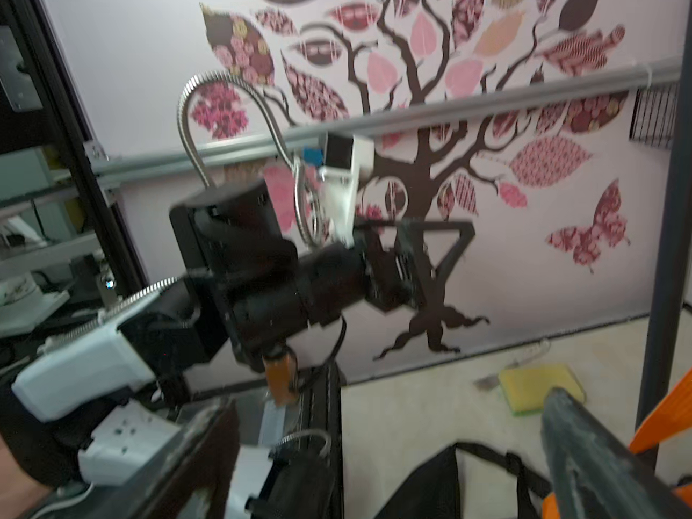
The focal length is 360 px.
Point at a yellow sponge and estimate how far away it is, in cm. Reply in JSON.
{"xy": [526, 385], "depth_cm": 60.4}
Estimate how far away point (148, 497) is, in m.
0.065
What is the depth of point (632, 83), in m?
0.603
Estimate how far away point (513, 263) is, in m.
0.720
